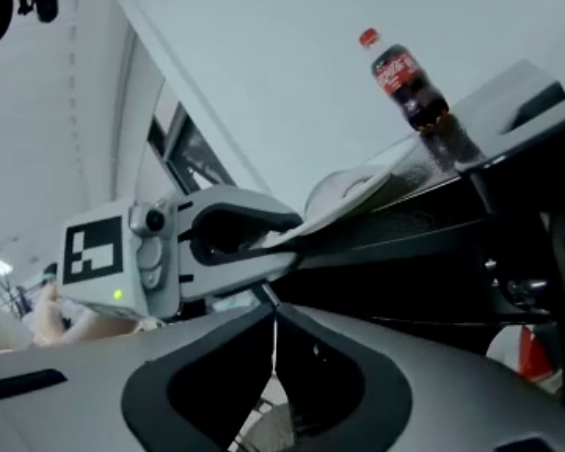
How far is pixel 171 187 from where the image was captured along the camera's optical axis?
5.749 feet

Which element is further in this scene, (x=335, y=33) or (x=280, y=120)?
(x=280, y=120)

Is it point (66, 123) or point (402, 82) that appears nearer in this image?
point (402, 82)

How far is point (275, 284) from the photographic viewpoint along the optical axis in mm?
344

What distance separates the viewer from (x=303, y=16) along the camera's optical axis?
0.426 m

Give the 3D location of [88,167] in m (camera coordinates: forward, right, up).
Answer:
(2.241, -2.281, 0.626)

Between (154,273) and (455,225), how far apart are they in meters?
0.195

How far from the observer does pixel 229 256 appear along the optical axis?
18.3cm

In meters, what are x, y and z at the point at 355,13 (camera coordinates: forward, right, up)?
(0.365, 0.158, 0.435)

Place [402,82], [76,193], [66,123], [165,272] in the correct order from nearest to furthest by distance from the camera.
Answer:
1. [165,272]
2. [402,82]
3. [66,123]
4. [76,193]

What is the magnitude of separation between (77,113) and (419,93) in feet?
8.650

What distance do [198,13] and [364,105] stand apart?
0.647 m

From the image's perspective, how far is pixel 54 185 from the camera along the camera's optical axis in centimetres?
213.2

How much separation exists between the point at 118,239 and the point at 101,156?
2747mm

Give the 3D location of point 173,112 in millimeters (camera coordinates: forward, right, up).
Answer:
(1323, -706, 720)

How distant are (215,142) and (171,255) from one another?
2.326ft

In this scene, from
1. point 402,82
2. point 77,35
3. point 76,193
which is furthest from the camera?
point 76,193

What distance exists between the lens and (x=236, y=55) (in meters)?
0.586

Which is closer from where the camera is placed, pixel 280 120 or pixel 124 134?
pixel 280 120

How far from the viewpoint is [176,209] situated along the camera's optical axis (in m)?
0.201

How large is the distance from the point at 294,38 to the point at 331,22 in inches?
4.22

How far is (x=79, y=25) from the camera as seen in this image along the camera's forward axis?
3.171 ft

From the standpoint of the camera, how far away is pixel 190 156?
1485 mm
